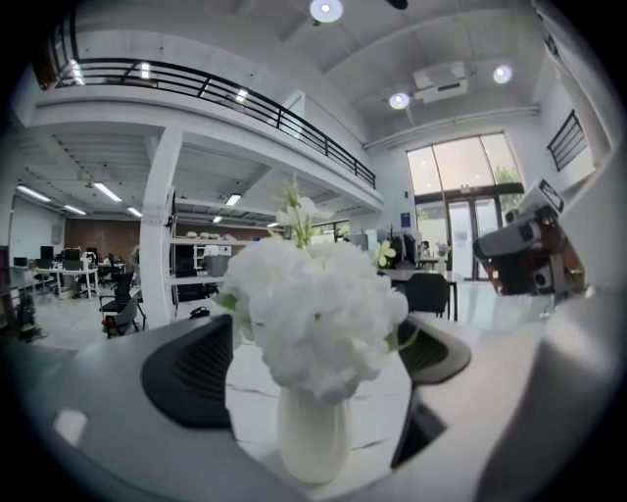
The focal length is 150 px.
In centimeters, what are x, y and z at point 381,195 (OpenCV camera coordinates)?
(218.4, -165.9, 452.4)

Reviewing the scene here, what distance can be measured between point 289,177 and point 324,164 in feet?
2.84

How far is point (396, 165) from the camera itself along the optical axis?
436.0 centimetres

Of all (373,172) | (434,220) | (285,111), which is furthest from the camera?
(373,172)

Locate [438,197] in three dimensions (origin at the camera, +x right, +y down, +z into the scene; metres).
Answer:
(3.798, -1.487, 3.678)

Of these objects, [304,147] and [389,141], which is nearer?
[304,147]

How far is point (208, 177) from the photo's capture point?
2508mm

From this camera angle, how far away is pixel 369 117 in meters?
4.16

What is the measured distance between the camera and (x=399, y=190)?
4348 mm

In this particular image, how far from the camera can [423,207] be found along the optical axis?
4009 mm

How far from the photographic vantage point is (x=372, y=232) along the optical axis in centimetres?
476.5

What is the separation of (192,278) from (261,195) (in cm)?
308.4

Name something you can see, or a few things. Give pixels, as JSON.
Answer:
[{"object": "small white vase", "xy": [313, 443]}, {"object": "blooms", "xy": [311, 303]}]

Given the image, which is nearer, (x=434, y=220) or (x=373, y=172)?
(x=434, y=220)

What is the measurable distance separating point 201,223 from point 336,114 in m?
6.00

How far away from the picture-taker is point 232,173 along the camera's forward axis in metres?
2.53

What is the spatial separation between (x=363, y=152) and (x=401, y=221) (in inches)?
109.47

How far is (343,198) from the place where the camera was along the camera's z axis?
4342 millimetres
